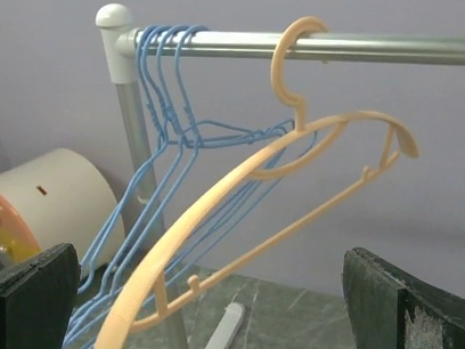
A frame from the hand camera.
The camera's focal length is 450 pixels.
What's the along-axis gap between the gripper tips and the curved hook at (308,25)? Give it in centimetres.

Approximately 22 cm.

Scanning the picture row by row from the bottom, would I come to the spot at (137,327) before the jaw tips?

Yes.

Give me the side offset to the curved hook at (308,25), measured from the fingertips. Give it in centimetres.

Right 6 cm.

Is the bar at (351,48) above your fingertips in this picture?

Yes.

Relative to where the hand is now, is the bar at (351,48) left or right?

Right.

